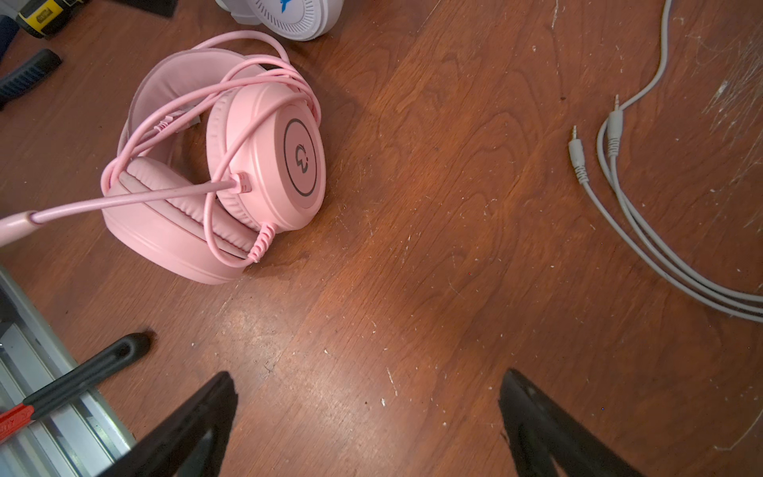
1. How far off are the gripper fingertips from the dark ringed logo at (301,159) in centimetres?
15.3 centimeters
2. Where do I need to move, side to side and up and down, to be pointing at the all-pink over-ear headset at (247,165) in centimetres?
6.7 centimeters to the left, 4.9 centimeters up
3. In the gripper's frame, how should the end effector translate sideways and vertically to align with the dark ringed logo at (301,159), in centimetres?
4.5 centimeters to the left, 4.3 centimeters up
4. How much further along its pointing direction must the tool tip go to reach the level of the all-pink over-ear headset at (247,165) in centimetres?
9.7 centimeters
